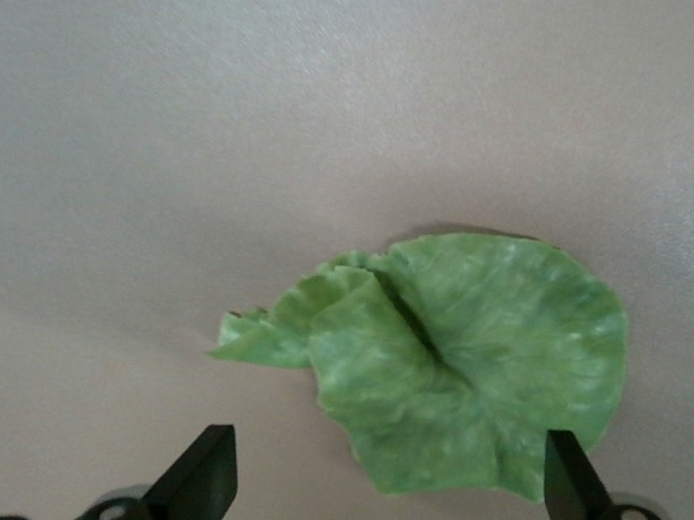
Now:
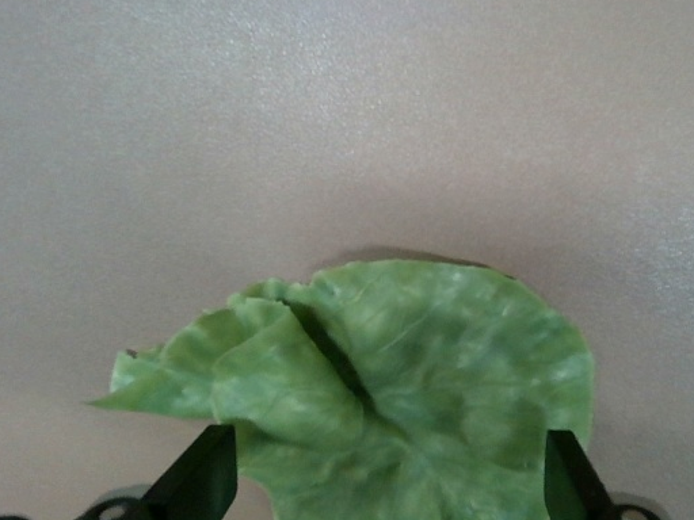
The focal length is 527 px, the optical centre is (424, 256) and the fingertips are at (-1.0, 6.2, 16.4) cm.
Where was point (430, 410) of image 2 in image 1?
[488, 360]
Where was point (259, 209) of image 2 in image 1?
[344, 192]
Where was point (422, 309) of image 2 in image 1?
[483, 275]
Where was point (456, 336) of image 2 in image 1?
[510, 298]
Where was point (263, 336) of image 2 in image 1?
[354, 296]
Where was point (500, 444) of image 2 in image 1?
[548, 389]
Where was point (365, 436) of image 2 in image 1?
[435, 381]
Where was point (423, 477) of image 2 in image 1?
[482, 417]
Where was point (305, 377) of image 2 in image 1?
[387, 330]
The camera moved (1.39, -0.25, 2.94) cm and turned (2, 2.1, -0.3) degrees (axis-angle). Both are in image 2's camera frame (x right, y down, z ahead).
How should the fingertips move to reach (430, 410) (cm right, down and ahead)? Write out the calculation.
Match in image 1: (488, 360)
Lens distortion: small
Without the rotation = (488, 360) rotated by (-2, -2.1, 0.3) degrees = (468, 379)
Disparity in x = 468 - 430 = 38 px
Pixels from centre = 468 - 424 = 44 px
Depth = (focal length * move right - pixels from centre * move ahead) / disparity = (527 * 1.39 - 44 * 2.94) / 38 = (732.53 - 129.36) / 38 = 603.17 / 38 = 15.9 cm
Right of the camera = (x - centre x) * depth / focal length = (430 - 424) * 15.9 / 527 = 0.2 cm
Down from the camera = (y - centre y) * depth / focal length = (410 - 256) * 15.9 / 527 = 4.6 cm
From the fingertips = (right, down, depth) - fingertips = (0.2, 4.6, 15.9) - (-1.0, 6.2, 16.4) = (1.2, -1.6, -0.5) cm
Between the fingers? maybe
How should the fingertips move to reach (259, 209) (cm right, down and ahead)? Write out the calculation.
Match in image 1: (344, 192)
Lens distortion: small
Without the rotation = (344, 192) rotated by (-2, -2.1, 0.3) degrees = (325, 210)
Disparity in x = 325 - 259 = 66 px
Pixels from centre = 325 - 424 = -99 px
Depth = (focal length * move right - pixels from centre * move ahead) / disparity = (527 * 1.39 - (-99) * 2.94) / 66 = (732.53 - (-291.06)) / 66 = 1023.59 / 66 = 15.5 cm
Right of the camera = (x - centre x) * depth / focal length = (259 - 424) * 15.5 / 527 = -4.9 cm
Down from the camera = (y - centre y) * depth / focal length = (209 - 256) * 15.5 / 527 = -1.4 cm
From the fingertips = (right, down, depth) - fingertips = (-4.9, -1.4, 15.5) - (-1.0, 6.2, 16.4) = (-3.9, -7.6, -0.9) cm
Between the fingers? no
